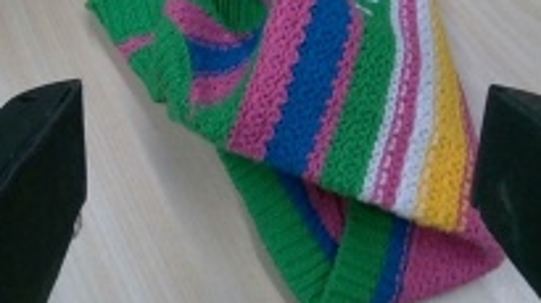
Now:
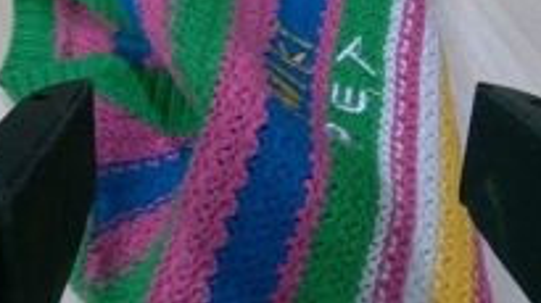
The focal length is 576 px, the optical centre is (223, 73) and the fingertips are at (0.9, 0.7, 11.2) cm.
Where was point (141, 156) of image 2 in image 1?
[215, 41]
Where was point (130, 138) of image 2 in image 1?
[207, 27]
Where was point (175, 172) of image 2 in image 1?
[241, 52]
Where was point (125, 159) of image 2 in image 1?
[206, 38]
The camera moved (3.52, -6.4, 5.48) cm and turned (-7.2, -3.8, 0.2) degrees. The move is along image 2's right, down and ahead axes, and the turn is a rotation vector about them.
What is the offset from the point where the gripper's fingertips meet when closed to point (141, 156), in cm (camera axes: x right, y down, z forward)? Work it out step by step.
Same point in image 1: (215, 41)
Lens distortion: small
Without the rotation = (215, 41) rotated by (7.2, 3.8, -0.2) degrees = (253, -33)
Shift in y = -33 - 156 = -189 px
Pixels from centre = -33 - 73 = -106 px
Depth = (focal length * move down - pixels from centre * move ahead) / shift = (576 * (-6.4) - (-106) * 5.48) / (-189) = (-3686.4 - (-580.88)) / (-189) = -3105.52 / (-189) = 16.4 cm
Right of the camera = (x - centre x) * depth / focal length = (141 - 223) * 16.4 / 576 = -2.3 cm
Down from the camera = (y - centre y) * depth / focal length = (156 - 73) * 16.4 / 576 = 2.4 cm
From the fingertips = (right, down, depth) - fingertips = (-2.3, 2.4, 16.4) - (0.9, 0.7, 11.2) = (-3.2, 1.7, 5.2) cm
Would closing now pinch that exact spot? no
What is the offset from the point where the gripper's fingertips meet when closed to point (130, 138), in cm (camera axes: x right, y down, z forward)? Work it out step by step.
Same point in image 1: (207, 27)
Lens distortion: small
Without the rotation = (207, 27) rotated by (7.2, 3.8, -0.2) degrees = (245, -47)
Shift in y = -47 - 138 = -185 px
Pixels from centre = -47 - 73 = -120 px
Depth = (focal length * move down - pixels from centre * move ahead) / shift = (576 * (-6.4) - (-120) * 5.48) / (-185) = (-3686.4 - (-657.6)) / (-185) = -3028.8 / (-185) = 16.4 cm
Right of the camera = (x - centre x) * depth / focal length = (130 - 223) * 16.4 / 576 = -2.6 cm
Down from the camera = (y - centre y) * depth / focal length = (138 - 73) * 16.4 / 576 = 1.9 cm
From the fingertips = (right, down, depth) - fingertips = (-2.6, 1.9, 16.4) - (0.9, 0.7, 11.2) = (-3.5, 1.2, 5.2) cm
Would closing now pinch that exact spot? no
